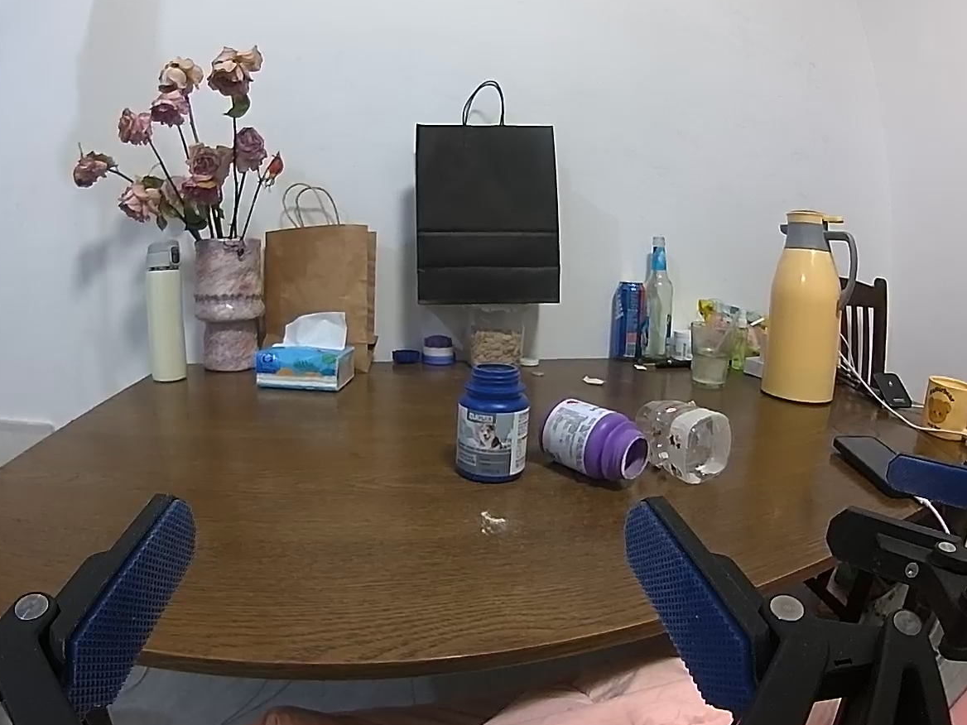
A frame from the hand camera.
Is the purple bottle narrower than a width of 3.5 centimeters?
no

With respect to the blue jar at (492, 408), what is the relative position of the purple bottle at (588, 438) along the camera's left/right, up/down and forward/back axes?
right: 8.4 centimeters, down: 2.7 centimeters, back: 0.8 centimeters

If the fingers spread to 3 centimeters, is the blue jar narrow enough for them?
no

